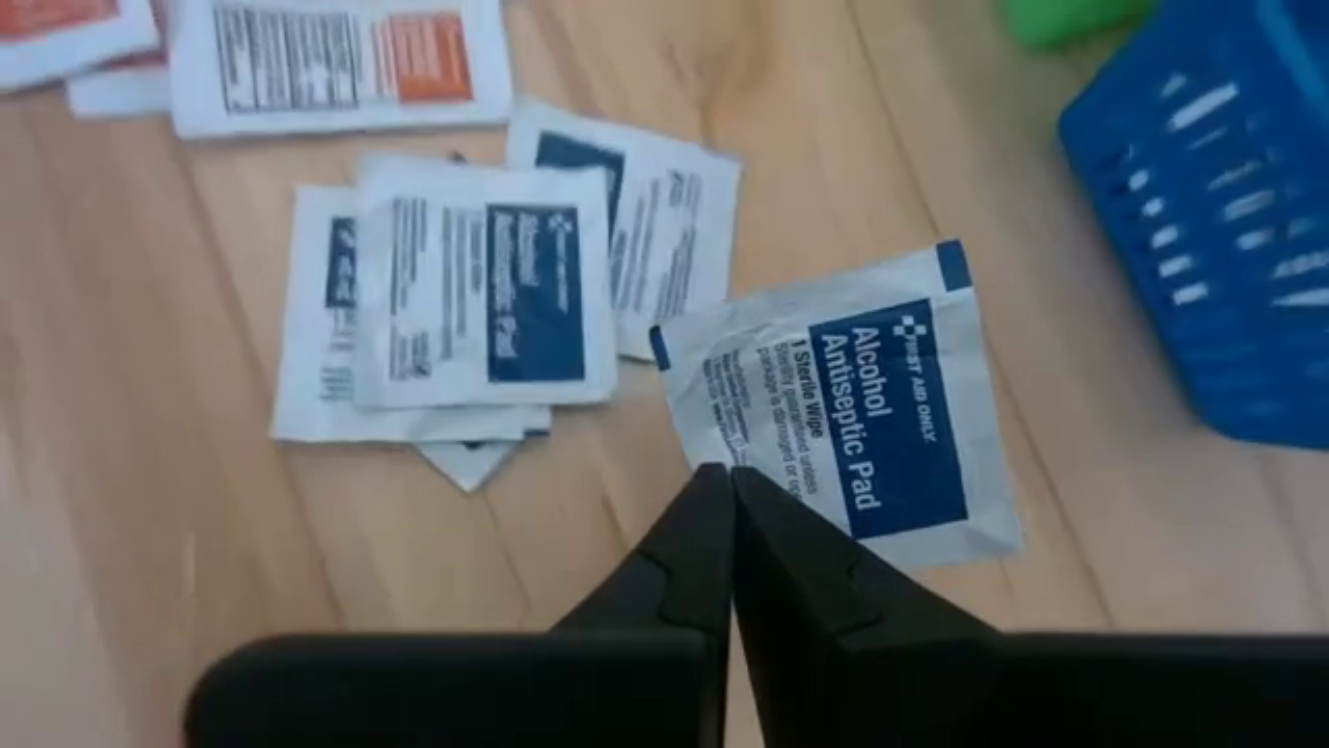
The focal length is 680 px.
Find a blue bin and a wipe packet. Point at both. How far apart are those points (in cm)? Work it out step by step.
Blue bin: pixel (1197, 121), depth ≈ 13.6 cm
Wipe packet: pixel (486, 323), depth ≈ 13.3 cm
Difference across the image ≈ 14.9 cm
Depth difference = 13.6 - 13.3 = 0.3 cm
Total distance = √(difference across the image² + depth difference²) = √(14.9² + 0.3²) = 14.9 cm
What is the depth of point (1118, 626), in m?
0.151
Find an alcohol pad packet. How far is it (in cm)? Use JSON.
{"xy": [316, 414], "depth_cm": 12.3}
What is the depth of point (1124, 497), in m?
0.158
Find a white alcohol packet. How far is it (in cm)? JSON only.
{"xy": [827, 383], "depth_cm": 10.6}
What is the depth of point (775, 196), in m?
0.155
